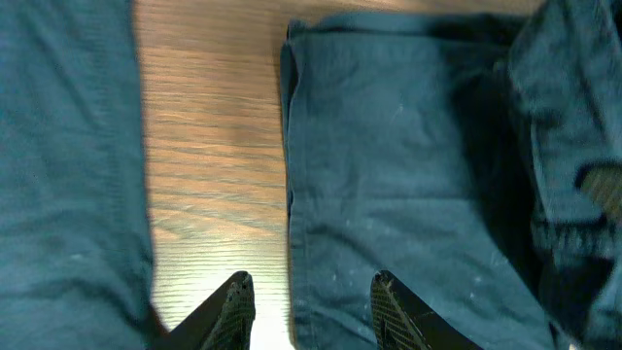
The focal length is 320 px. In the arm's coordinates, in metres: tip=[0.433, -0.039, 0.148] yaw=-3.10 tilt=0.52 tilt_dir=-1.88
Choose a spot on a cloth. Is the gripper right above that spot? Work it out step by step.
Cloth: pixel (452, 116)
Spot straight below the gripper: (273, 223)
Offset right in the picture: about 0.154 m
Offset up in the picture: about 0.093 m
Picture right, in the arm's axes = (cos(yaw), sin(yaw)) = (cos(-3.10), sin(-3.10)) = (-0.999, -0.042)
Picture up, in the arm's axes = (-sin(yaw), cos(yaw)) = (0.042, -0.999)
Move = offset right * picture right + offset up * picture up = 0.154 * (-0.999, -0.042) + 0.093 * (0.042, -0.999) = (-0.150, -0.099) m
Target = tip + move = (0.433, -0.039) + (-0.150, -0.099) = (0.283, -0.138) m
Length of the move = sqrt((-0.150)^2 + (-0.099)^2) = 0.180 m
Lined up (within 0.02 m)? 0.180 >= 0.02, so no
